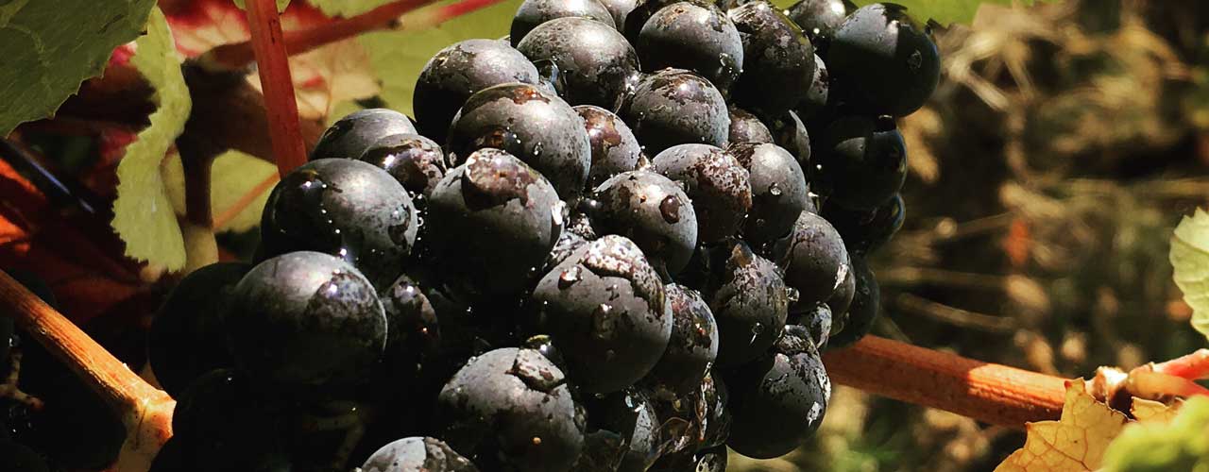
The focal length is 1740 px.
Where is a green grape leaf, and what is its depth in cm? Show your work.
Location: (149, 154)
Edges: (146, 260), (159, 8)
Span in pixels = sqrt((159 - 146)^2 + (260 - 8)^2) = 252 px
Physical span: about 2.8 cm
Depth = focal length * physical span / span in pixels = 1740 * 2.8 / 252 = 19.3 cm
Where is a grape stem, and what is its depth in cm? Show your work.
Location: (946, 381)
Edges: (824, 358), (1061, 406)
Span in pixels = sqrt((1061 - 824)^2 + (406 - 358)^2) = 242 px
Physical span: about 2.8 cm
Depth = focal length * physical span / span in pixels = 1740 * 2.8 / 242 = 20.1 cm
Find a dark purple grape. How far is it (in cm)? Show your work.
Location: (342, 216)
Edges: (268, 200), (415, 232)
Span in pixels = sqrt((415 - 268)^2 + (232 - 200)^2) = 150 px
Physical span: about 1.3 cm
Depth = focal length * physical span / span in pixels = 1740 * 1.3 / 150 = 15.1 cm
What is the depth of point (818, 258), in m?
0.177
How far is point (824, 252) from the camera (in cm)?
17.7
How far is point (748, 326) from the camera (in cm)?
16.6
